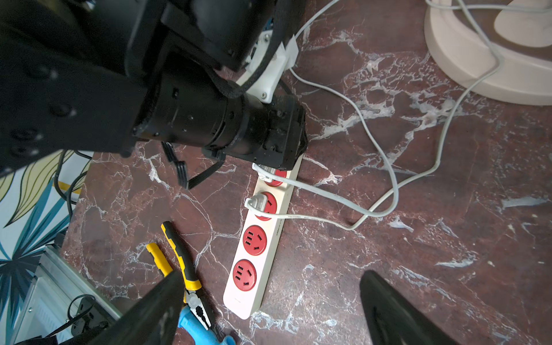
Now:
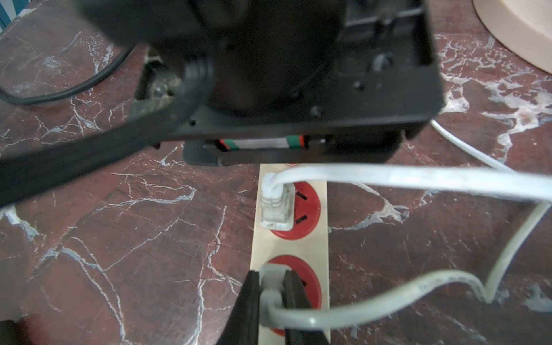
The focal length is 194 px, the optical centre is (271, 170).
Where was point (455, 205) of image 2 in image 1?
[368, 175]
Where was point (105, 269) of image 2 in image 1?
[200, 203]
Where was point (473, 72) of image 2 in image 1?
[405, 85]
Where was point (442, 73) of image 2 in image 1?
[384, 87]
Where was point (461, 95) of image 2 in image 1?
[392, 104]
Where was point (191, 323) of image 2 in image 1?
[238, 225]
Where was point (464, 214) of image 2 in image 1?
[371, 180]
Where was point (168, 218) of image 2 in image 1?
[224, 180]
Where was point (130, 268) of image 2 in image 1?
[210, 202]
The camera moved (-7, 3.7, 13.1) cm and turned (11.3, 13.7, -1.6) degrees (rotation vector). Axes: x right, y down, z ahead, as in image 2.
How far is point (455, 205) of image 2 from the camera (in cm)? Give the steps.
Same point in image 1: (368, 175)
Lens distortion: small
Without the rotation = (368, 175) rotated by (-11.3, -13.7, 1.6) degrees = (316, 214)
Shift in x = 316 − 455 = -139 px
Pixels from centre = 316 − 271 = 45 px
Depth = (focal length × move right − pixels from centre × move ahead) ÷ shift = (194 × (-7) − 45 × 13.1) ÷ (-139) = (-1358 − 589.5) ÷ (-139) = -1947.5 ÷ (-139) = 14.0 cm
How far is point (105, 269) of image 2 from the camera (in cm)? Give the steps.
Same point in image 1: (200, 203)
Lens distortion: small, but non-square pixels can throw off triangulation
Depth by eye ≈ 15.4 cm
